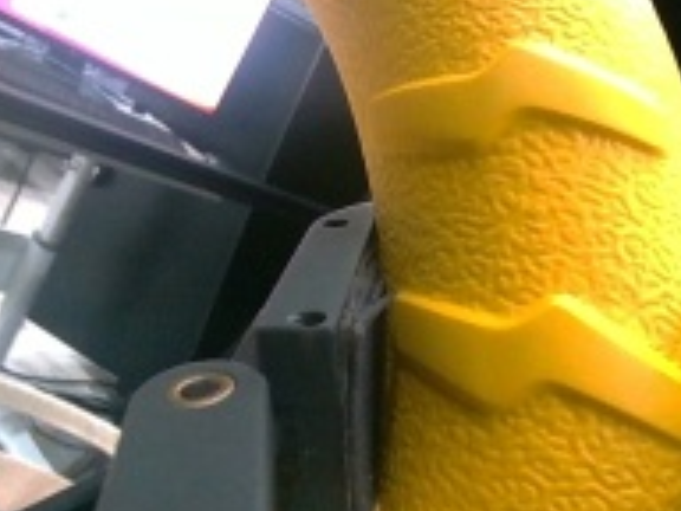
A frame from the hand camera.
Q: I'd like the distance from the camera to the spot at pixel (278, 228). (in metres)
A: 1.71
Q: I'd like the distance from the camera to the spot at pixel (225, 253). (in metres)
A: 1.81
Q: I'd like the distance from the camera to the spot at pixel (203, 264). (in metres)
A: 1.86
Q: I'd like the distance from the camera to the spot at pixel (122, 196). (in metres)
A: 2.06
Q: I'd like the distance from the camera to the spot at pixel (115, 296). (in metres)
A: 2.05
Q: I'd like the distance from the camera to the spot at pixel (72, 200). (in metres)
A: 1.89
